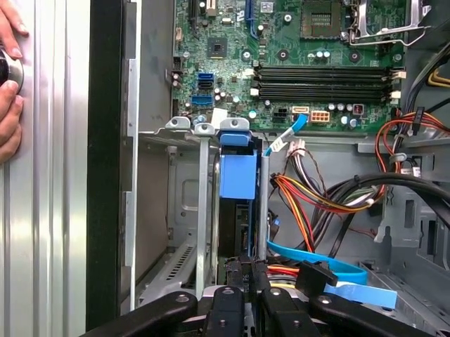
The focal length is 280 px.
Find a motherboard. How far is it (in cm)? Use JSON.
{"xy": [268, 62], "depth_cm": 30.3}
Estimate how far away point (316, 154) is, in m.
0.31
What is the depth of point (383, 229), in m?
0.26
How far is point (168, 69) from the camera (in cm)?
30.0
